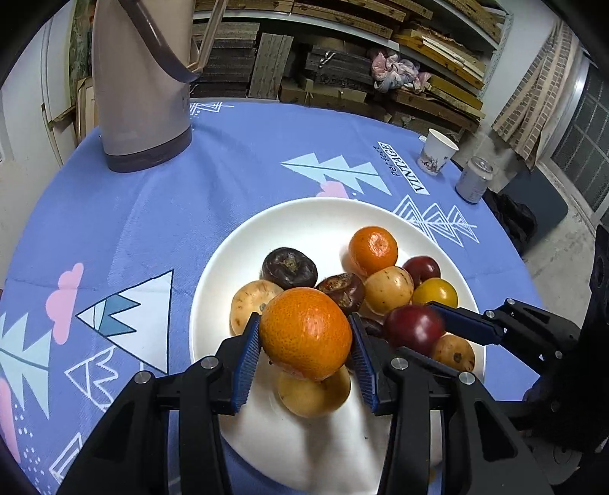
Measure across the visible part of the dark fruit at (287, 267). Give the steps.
Physical span ≈ 4.3 cm
Endpoints: (266, 257), (316, 282)
Span in pixels = √((316 - 266)² + (282 - 257)²) = 56 px
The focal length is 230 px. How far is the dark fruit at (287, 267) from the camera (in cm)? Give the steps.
Depth = focal length × physical span / span in pixels = 230 × 4.3 / 56 = 17.7 cm
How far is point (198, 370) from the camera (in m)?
0.070
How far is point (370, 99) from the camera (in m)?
1.102
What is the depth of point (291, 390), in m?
0.121
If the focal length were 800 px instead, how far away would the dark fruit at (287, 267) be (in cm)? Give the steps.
Depth = focal length × physical span / span in pixels = 800 × 4.3 / 56 = 61.4 cm
